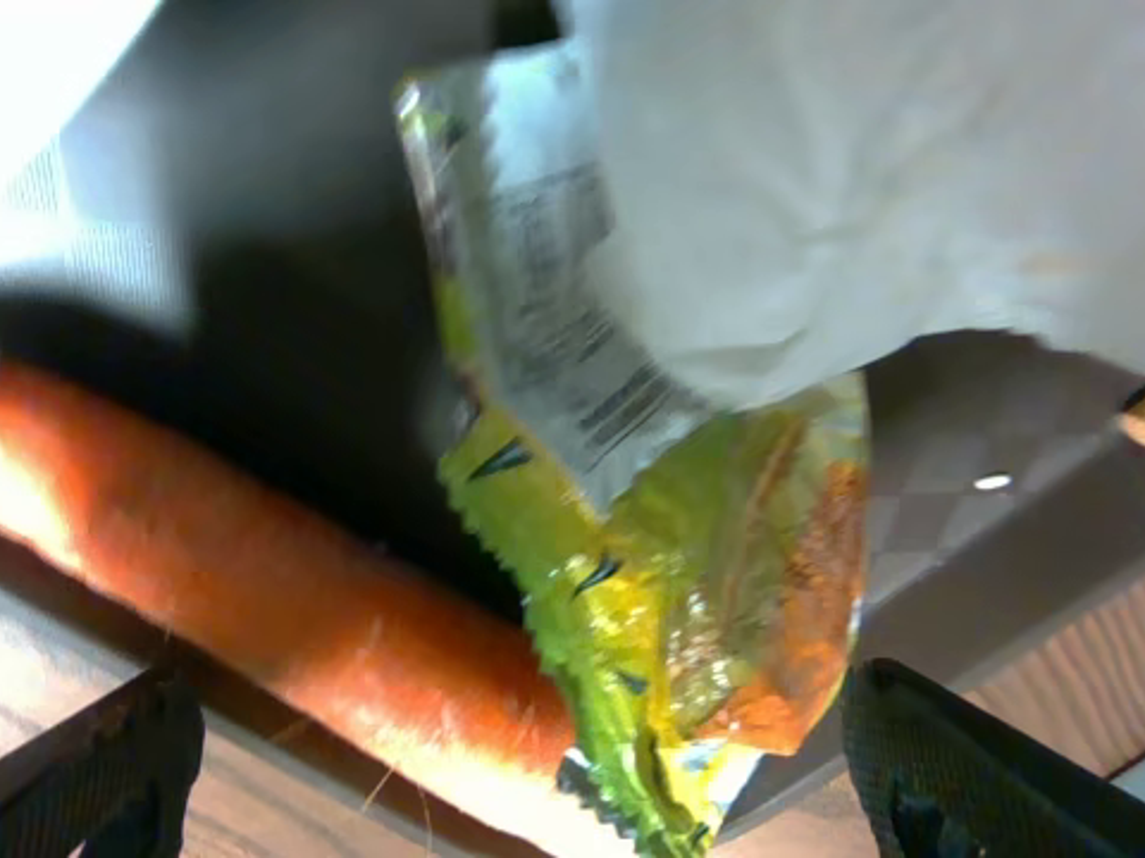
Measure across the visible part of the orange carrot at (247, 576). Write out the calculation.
Physical size ≈ 2.0 cm
Endpoints: (205, 647), (292, 502)
Apparent size = √((292 − 205)² + (647 − 502)²) = 169 px
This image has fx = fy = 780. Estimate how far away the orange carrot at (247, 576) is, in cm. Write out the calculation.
Distance = focal length × physical size ÷ apparent size = 780 × 2.0 ÷ 169 = 9.2 cm
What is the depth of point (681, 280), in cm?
7.9
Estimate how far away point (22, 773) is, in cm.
6.6
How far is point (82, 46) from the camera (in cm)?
7.9
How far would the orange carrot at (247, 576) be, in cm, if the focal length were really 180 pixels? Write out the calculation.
Distance = focal length × physical size ÷ apparent size = 180 × 2.0 ÷ 169 = 2.1 cm
